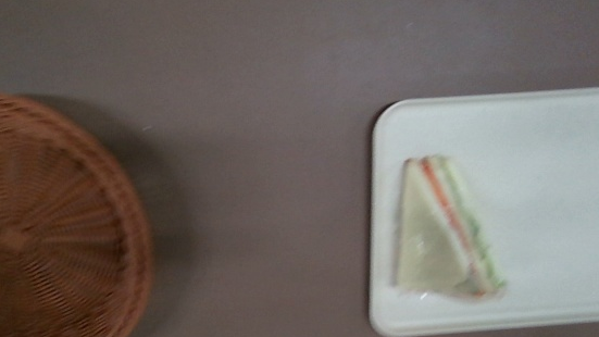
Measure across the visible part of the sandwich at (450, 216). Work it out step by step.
True size ~ 15.7 cm
Endpoints: (450, 159), (450, 295)
Apparent size = 295 - 159 = 136 px
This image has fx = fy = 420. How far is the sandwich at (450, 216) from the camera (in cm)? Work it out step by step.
Distance = focal length * true size / apparent size = 420 * 15.7 / 136 = 48.5 cm
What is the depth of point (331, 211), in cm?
45.1
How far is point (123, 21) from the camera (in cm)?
38.7
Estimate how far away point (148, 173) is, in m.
0.430
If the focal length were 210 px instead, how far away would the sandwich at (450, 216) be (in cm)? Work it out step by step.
Distance = focal length * true size / apparent size = 210 * 15.7 / 136 = 24.2 cm
